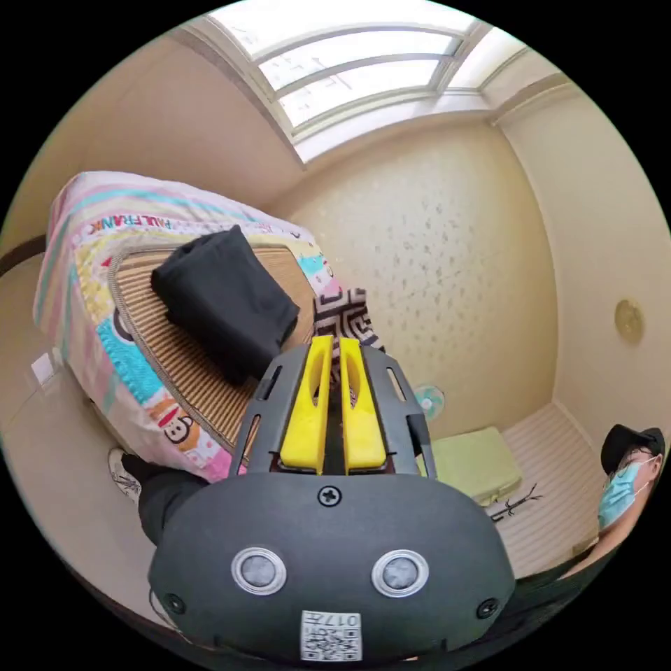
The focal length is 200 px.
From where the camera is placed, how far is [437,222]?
1.577 m

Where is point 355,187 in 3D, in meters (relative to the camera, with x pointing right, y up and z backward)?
(0.171, 1.363, -1.531)

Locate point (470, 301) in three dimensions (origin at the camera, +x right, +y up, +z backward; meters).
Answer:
(1.441, 0.377, -1.805)

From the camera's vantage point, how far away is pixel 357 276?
1853 mm

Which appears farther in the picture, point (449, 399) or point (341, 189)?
point (449, 399)

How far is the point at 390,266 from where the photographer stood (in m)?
1.791

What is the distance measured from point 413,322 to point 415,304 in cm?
19.3

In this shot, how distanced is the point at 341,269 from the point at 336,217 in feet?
1.637

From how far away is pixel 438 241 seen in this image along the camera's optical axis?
64.72 inches

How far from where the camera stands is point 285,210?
1664 mm

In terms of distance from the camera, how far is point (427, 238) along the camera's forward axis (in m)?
1.648

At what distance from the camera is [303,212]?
1663 mm

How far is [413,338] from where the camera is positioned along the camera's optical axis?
2019mm

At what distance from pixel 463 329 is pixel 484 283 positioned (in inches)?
22.47

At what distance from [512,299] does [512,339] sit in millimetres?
515

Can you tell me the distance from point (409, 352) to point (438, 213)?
1471 mm

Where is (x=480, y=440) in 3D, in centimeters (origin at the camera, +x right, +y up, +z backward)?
(211.1, -152.0, -215.8)

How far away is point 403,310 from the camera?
6.336 ft

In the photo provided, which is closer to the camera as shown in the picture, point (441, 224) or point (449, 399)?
point (441, 224)

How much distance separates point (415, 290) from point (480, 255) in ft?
2.722
